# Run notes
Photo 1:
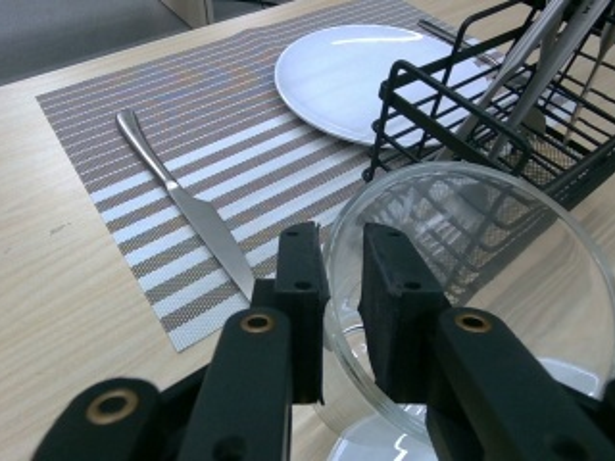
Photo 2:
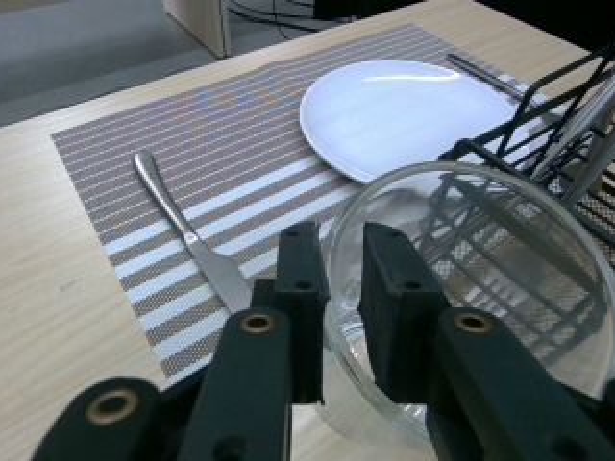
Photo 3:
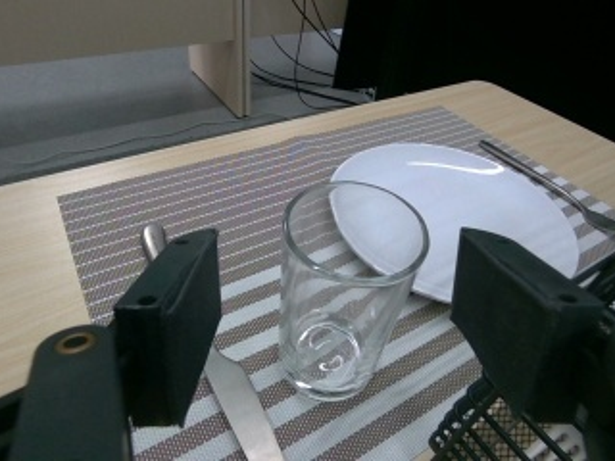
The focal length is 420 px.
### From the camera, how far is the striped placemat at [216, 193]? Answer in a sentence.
The striped placemat at [216, 193] sits 362 millimetres from the camera.

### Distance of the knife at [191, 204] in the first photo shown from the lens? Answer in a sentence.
Along the camera's viewing axis, the knife at [191, 204] in the first photo shown is 301 millimetres out.

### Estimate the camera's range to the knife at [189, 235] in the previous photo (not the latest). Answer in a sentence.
Seen from the camera, the knife at [189, 235] in the previous photo (not the latest) lies at a depth of 292 millimetres.

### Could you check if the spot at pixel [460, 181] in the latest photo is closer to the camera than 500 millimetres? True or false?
True.

